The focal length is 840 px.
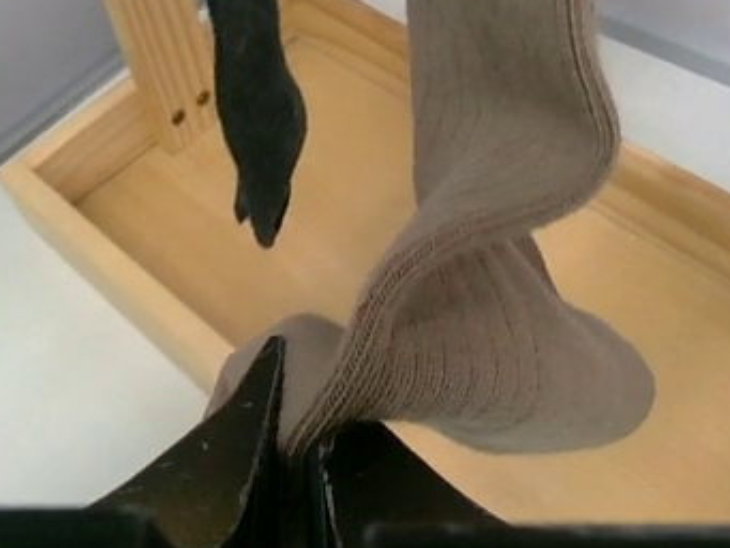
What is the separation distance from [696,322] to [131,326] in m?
0.298

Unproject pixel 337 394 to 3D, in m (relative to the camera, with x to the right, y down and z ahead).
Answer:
(-0.004, 0.015, 0.104)

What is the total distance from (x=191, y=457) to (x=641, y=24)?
0.567 m

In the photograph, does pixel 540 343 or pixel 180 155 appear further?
pixel 180 155

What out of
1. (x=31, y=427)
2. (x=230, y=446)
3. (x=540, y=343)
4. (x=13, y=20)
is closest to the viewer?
(x=230, y=446)

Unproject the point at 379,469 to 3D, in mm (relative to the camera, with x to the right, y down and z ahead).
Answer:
(1, 21, 91)

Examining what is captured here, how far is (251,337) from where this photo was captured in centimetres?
44.7

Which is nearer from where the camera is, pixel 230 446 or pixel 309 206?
pixel 230 446

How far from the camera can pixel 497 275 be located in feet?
0.436

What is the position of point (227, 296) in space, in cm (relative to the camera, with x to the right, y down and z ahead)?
(-7.6, 1.2, 46.3)

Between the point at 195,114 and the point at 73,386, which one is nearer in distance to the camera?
the point at 73,386

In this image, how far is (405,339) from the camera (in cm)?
11.6

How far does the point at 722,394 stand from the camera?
411 mm

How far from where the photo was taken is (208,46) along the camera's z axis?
0.499m

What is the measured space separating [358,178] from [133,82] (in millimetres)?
145

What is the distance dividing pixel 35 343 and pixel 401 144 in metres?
0.244

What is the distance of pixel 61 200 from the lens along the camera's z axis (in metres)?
0.451

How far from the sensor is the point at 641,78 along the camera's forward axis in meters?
0.542

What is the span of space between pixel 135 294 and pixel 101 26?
321 millimetres

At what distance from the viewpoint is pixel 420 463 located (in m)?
0.094

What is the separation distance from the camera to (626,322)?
436mm

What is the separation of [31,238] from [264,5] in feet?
1.118

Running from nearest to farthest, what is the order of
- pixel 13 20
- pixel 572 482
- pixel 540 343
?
pixel 540 343 < pixel 572 482 < pixel 13 20
